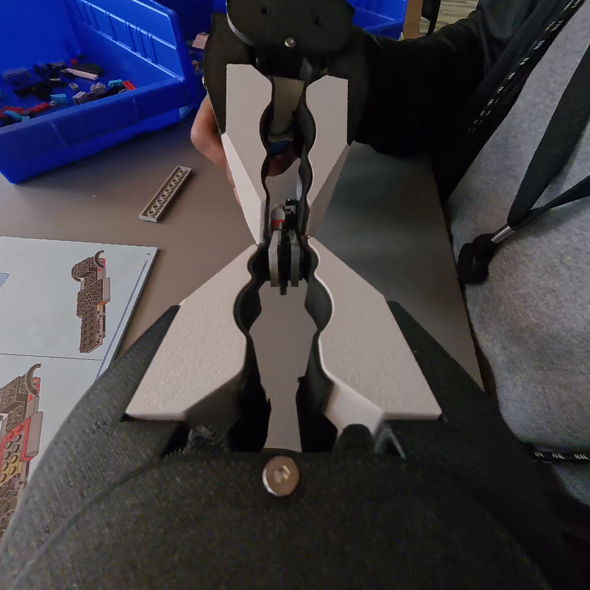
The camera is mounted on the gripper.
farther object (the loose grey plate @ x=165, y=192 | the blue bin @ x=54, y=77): the blue bin
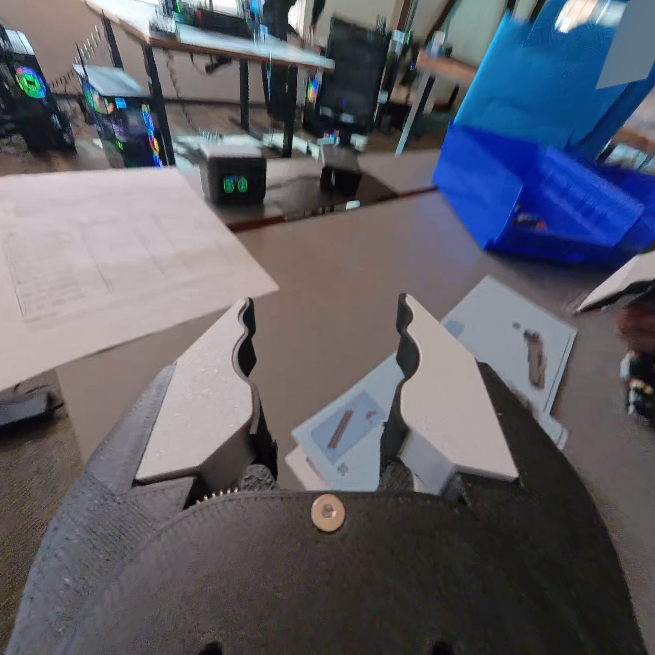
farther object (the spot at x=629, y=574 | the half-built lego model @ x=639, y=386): the half-built lego model @ x=639, y=386
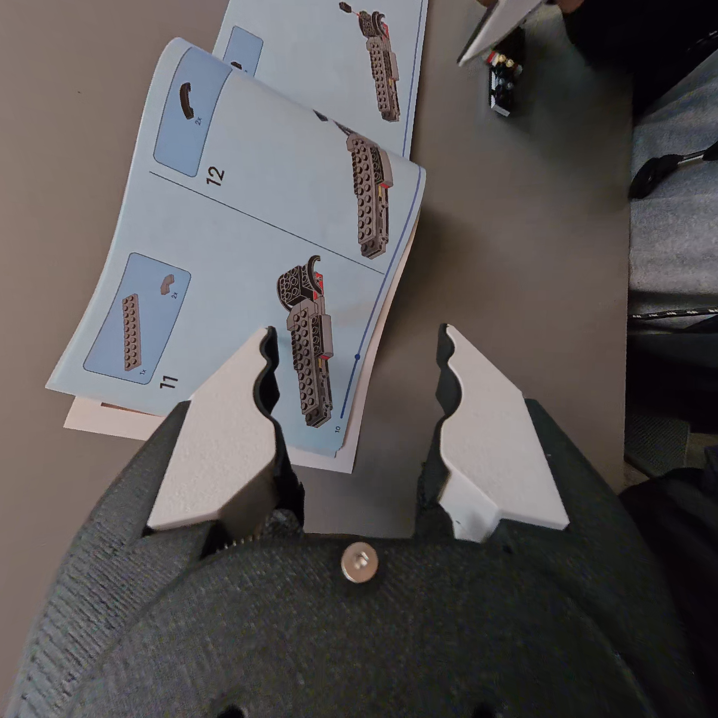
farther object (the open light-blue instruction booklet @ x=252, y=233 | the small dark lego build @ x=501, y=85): the small dark lego build
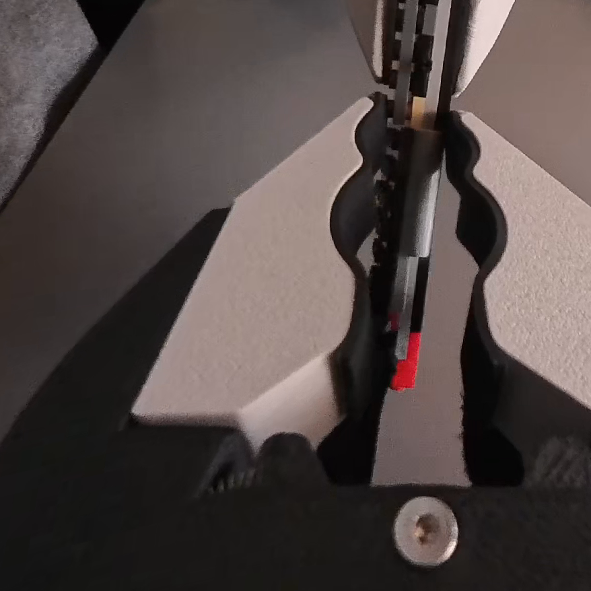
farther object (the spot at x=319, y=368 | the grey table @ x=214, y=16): the grey table @ x=214, y=16
